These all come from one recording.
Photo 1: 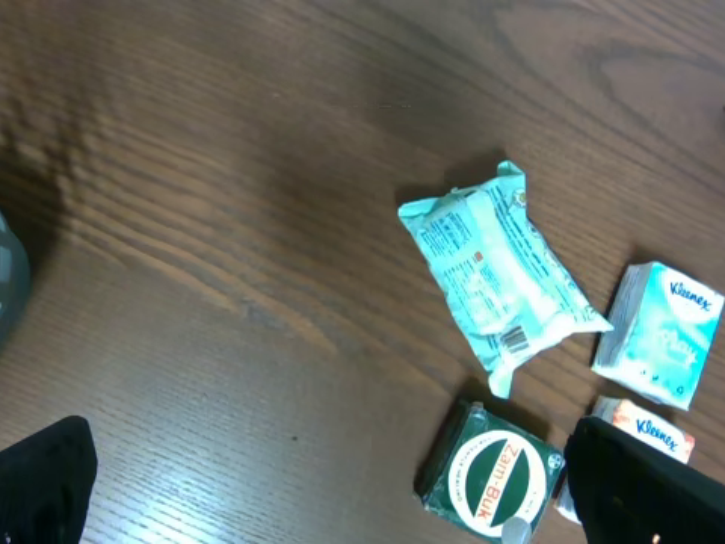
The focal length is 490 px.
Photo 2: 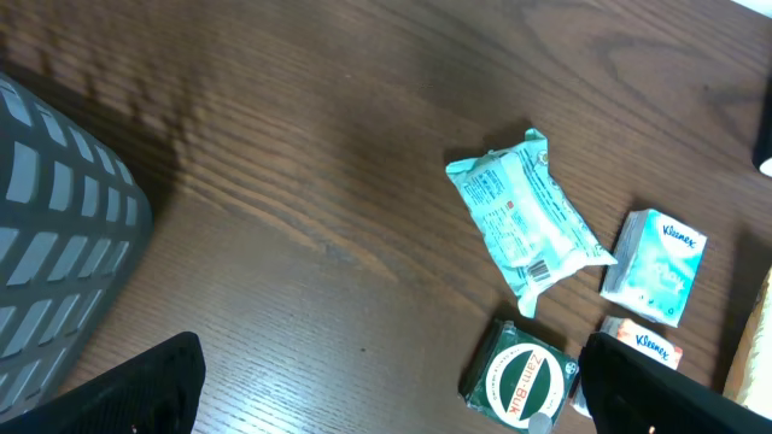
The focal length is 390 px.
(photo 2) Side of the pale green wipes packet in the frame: right.
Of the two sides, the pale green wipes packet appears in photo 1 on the right.
